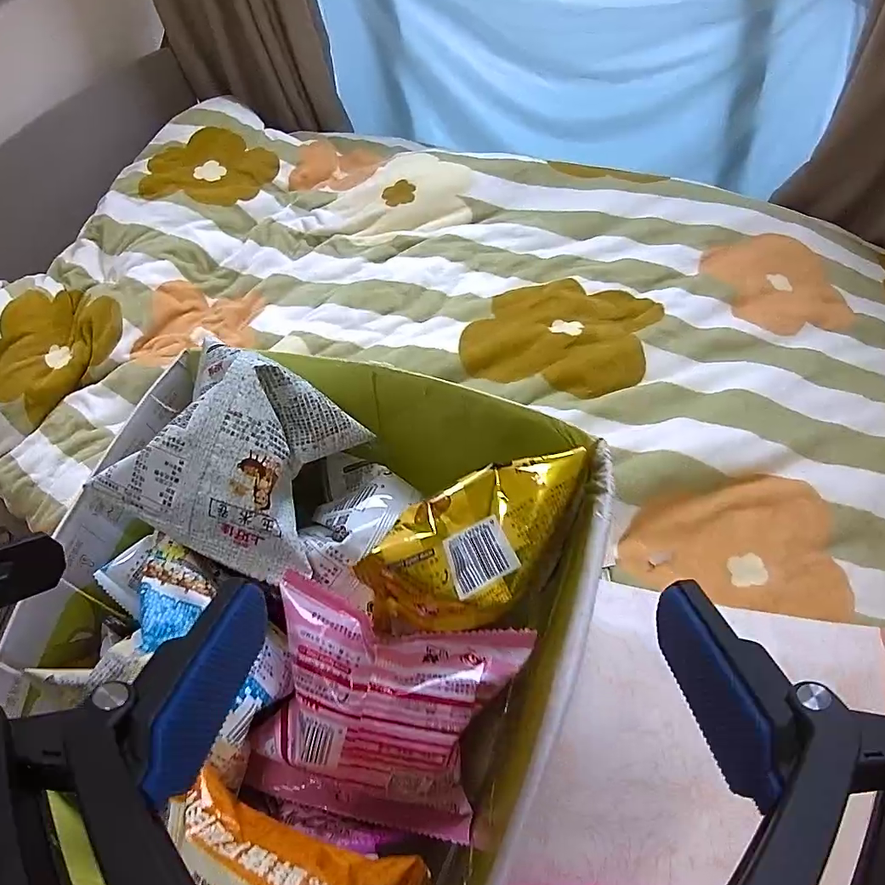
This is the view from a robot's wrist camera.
(1) How long is the cake packet at (472, 548) at its longest point, in meters? Roughly is fine. Digits only.
Solution: 0.10
(2) Looking at this photo, what's the depth of the white printed packet at (212, 479), in meters? Roughly is fine. Digits only.
Solution: 0.21
(3) Is the cake packet at (472, 548) small enough across to fit a 0.1 metres opening? (Y/N)
Solution: Y
(4) Which is nearest the camera out of the light blue cloth at (614, 46) and the cake packet at (472, 548)?
Solution: cake packet
(5) how far is it the cake packet at (472, 548) to the white printed packet at (212, 479)
Measure in meters. Roughly is fine. Digits only.
Solution: 0.11
